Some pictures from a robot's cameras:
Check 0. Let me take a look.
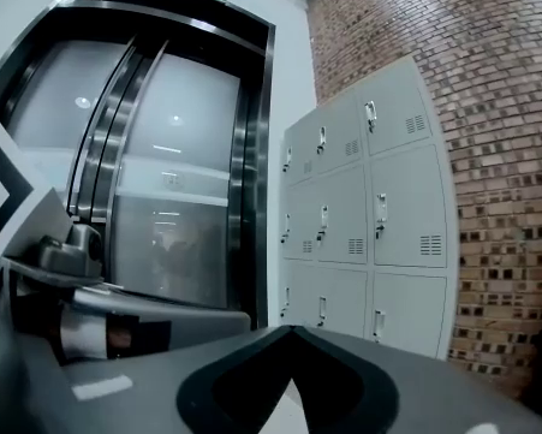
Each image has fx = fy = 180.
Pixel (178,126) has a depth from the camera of 1.12 m.
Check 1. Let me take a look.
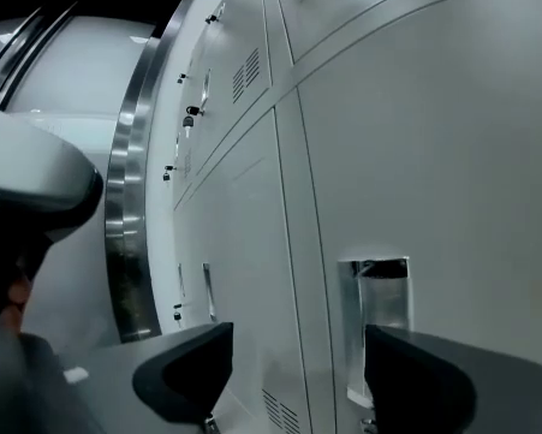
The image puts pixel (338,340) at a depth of 0.10 m.
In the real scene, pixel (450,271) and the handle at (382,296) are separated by 0.04 m, point to point.
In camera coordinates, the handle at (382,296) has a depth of 0.08 m.
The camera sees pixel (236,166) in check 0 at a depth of 1.30 m.
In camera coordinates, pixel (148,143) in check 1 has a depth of 0.62 m.
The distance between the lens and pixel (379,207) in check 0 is 0.61 m.
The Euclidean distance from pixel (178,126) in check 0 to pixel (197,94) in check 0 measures 0.33 m.
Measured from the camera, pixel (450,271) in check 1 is 0.05 m away.
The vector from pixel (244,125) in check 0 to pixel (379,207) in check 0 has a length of 1.19 m.
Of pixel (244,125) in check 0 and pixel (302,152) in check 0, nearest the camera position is pixel (302,152) in check 0.
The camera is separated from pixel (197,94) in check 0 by 1.21 m.
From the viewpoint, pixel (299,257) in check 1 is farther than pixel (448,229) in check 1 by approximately 0.07 m.
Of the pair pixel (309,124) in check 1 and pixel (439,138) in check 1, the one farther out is pixel (309,124) in check 1.
